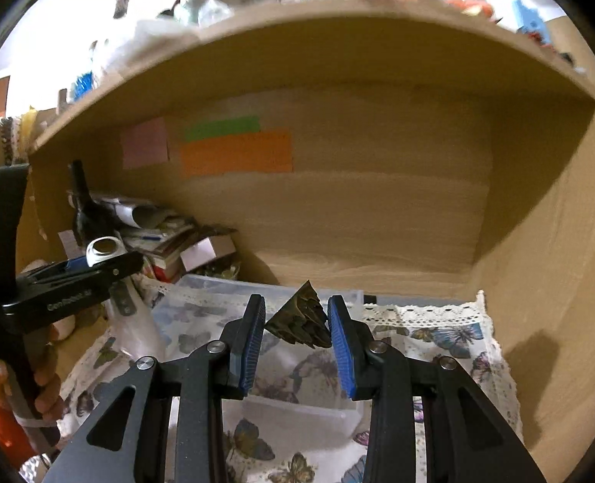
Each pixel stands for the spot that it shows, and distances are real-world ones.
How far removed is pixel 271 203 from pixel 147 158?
277 mm

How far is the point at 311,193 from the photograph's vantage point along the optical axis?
13.91 inches

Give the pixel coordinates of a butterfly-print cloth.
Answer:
(434, 336)

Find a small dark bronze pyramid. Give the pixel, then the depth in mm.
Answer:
[300, 320], 115 mm

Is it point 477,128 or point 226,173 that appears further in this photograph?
point 226,173

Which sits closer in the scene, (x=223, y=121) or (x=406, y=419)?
(x=406, y=419)

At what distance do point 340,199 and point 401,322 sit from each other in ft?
0.67

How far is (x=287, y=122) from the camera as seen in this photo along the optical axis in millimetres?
311

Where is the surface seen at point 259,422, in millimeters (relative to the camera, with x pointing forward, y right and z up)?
(195, -39, -191)

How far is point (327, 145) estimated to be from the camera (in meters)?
0.32

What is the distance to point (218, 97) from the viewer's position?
301mm

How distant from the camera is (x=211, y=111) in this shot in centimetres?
32.1

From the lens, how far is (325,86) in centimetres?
27.2

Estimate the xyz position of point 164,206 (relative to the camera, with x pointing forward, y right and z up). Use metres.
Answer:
(0.418, -0.265, 0.071)

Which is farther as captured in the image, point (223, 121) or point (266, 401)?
point (223, 121)

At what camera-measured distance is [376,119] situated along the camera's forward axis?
28.1 centimetres

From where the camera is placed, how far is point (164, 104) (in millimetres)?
257
